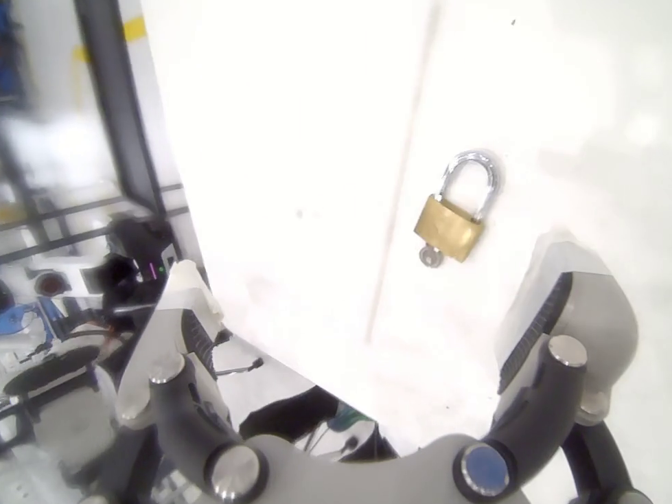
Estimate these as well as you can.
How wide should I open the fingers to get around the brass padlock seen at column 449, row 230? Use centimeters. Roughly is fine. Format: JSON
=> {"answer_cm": 4}
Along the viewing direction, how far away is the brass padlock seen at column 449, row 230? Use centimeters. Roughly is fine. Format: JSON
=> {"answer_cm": 24}
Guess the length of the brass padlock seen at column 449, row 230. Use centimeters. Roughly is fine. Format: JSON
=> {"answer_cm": 10}
